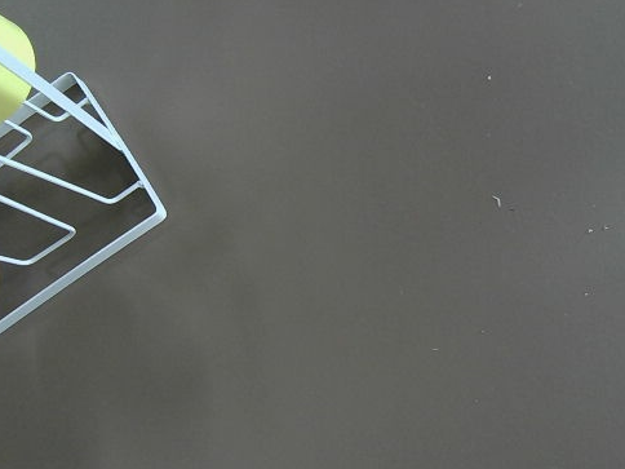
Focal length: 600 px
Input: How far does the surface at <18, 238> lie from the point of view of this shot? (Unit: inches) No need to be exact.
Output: Roughly 17 inches.
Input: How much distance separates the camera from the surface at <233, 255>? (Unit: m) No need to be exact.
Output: Estimated at 0.41 meters.
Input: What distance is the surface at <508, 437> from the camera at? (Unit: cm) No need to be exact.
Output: Approximately 36 centimeters.
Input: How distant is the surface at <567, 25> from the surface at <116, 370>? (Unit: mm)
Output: I get 388 millimeters.
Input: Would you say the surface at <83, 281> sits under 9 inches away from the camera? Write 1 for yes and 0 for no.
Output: 0
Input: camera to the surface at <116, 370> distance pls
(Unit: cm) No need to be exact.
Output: 41 centimeters.
